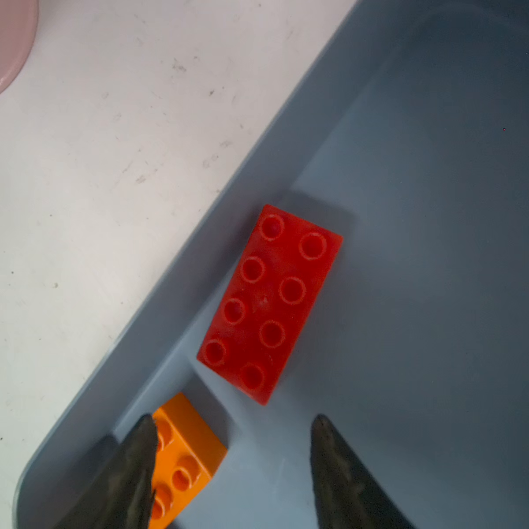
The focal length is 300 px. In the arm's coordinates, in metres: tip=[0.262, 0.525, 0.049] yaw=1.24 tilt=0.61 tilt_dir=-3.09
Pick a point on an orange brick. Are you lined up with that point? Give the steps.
Orange brick: at (191, 453)
Where the gripper would land if lowered straight down: (250, 394)
Offset right in the picture ≈ -0.020 m
Offset up in the picture ≈ -0.016 m
Picture right, in the arm's axes = (cos(yaw), sin(yaw)) = (cos(1.24), sin(1.24)) = (0.325, 0.946)
Picture up, in the arm's axes = (-sin(yaw), cos(yaw)) = (-0.946, 0.325)
Move = offset right × picture right + offset up × picture up = -0.020 × (0.325, 0.946) + (-0.016) × (-0.946, 0.325) = (0.009, -0.024) m
New position = tip + move = (0.262, 0.525) + (0.009, -0.024) = (0.271, 0.501) m
Length of the move = √(0.009² + (-0.024)²) = 0.026 m
Lined up (within 0.02 m)? 0.026 ≥ 0.02, so no
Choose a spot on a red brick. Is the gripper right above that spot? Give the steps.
Red brick: at (270, 302)
Where the gripper would land if lowered straight down: (250, 394)
Offset right in the picture ≈ 0.011 m
Offset up in the picture ≈ 0.038 m
Picture right, in the arm's axes = (cos(yaw), sin(yaw)) = (cos(1.24), sin(1.24)) = (0.325, 0.946)
Picture up, in the arm's axes = (-sin(yaw), cos(yaw)) = (-0.946, 0.325)
Move = offset right × picture right + offset up × picture up = 0.011 × (0.325, 0.946) + 0.038 × (-0.946, 0.325) = (-0.032, 0.023) m
New position = tip + move = (0.262, 0.525) + (-0.032, 0.023) = (0.230, 0.548) m
Length of the move = √((-0.032)² + 0.023²) = 0.039 m
Lined up (within 0.02 m)? 0.039 ≥ 0.02, so no
